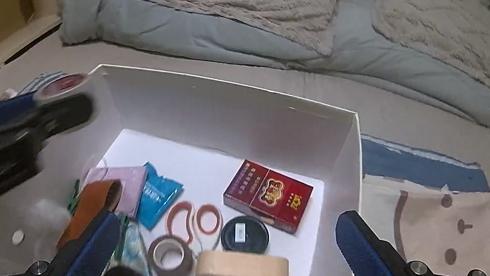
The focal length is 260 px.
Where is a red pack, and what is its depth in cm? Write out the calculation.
Location: (260, 191)
Edge pixels: (231, 181), (303, 210)
Size in pixels = sqrt((303 - 231)^2 + (210 - 181)^2) = 78 px
Actual size: about 8.6 cm
Distance = focal length * actual size / size in pixels = 260 * 8.6 / 78 = 28.7 cm
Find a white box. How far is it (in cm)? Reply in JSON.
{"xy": [195, 127], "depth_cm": 31.7}
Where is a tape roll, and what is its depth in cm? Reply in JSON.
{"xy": [165, 244], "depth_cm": 22.5}
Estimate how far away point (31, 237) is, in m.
0.218
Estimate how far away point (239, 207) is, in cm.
27.4
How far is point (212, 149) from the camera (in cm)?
33.7
